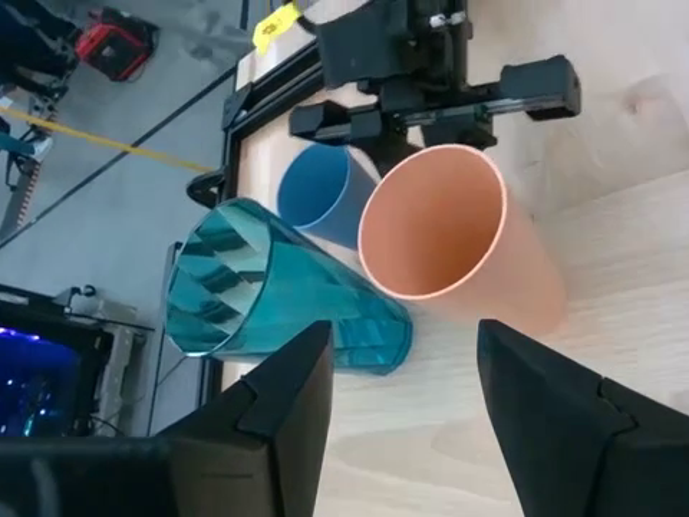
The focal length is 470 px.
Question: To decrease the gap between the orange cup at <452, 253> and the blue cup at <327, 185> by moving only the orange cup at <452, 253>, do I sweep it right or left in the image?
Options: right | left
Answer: left

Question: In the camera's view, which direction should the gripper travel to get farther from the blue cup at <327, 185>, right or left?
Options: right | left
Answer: right

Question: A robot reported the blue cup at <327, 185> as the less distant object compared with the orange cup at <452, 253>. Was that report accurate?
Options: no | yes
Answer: no

